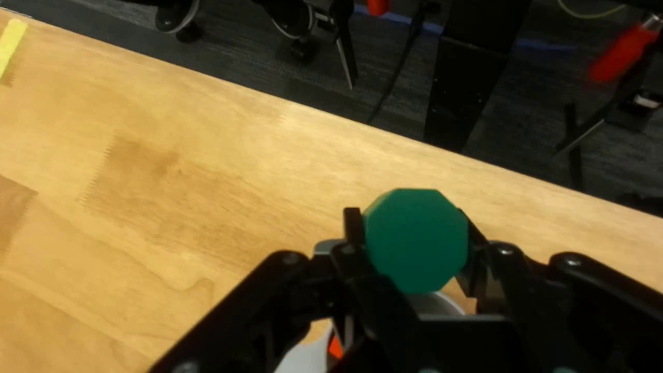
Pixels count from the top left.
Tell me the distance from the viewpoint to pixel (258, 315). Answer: 3.7 inches
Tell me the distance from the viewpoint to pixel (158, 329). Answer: 11.3 inches
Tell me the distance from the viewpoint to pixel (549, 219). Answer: 10.0 inches
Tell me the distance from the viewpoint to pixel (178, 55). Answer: 48.8 inches
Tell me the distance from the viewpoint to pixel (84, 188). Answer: 12.7 inches
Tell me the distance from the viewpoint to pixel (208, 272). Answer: 11.4 inches
